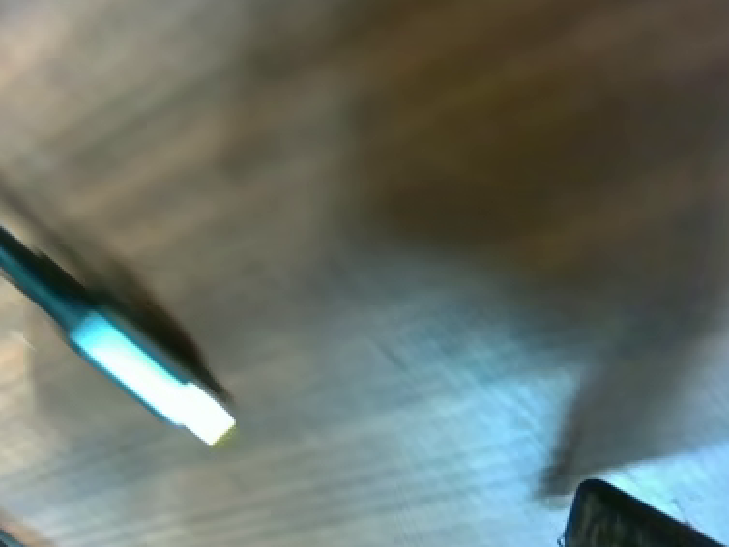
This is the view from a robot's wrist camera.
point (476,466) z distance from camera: 4.3 in
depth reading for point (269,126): 3.4 in
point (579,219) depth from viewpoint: 3.5 in
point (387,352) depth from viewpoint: 4.0 in
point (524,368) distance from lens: 3.9 in
